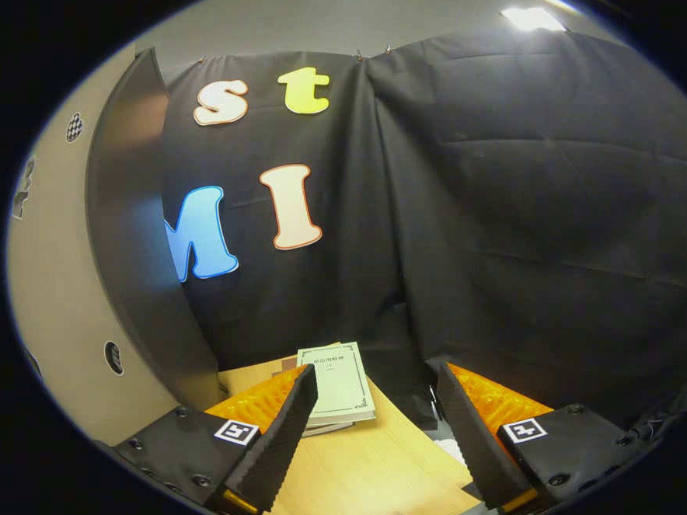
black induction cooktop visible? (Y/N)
N.
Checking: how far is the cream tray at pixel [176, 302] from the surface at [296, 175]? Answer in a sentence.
I don't see the cream tray anywhere in the frame.
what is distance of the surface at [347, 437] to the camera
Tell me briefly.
Somewhere near 0.40m.
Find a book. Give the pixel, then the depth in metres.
[337, 382], 0.46m
